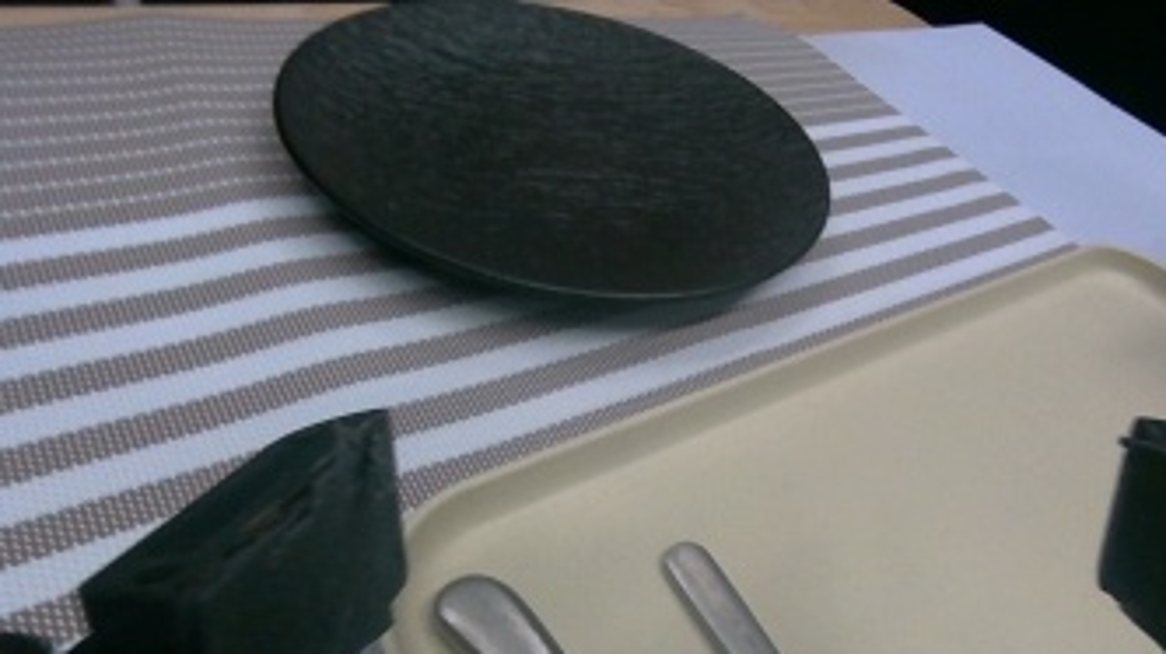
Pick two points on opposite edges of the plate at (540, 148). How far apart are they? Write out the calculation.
Actual size ≈ 20.2 cm
Opposite edges: (276, 105), (828, 197)
Size in the image = √((828 − 276)² + (197 − 105)²) = 560 px
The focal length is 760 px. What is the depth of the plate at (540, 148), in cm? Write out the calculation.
Distance = focal length × actual size ÷ size in the image = 760 × 20.2 ÷ 560 = 27.4 cm
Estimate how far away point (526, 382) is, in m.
0.231
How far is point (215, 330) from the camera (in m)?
0.215
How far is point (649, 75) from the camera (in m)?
0.353
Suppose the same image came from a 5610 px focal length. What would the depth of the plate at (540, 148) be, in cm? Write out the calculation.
Distance = focal length × actual size ÷ size in the image = 5610 × 20.2 ÷ 560 = 202.4 cm
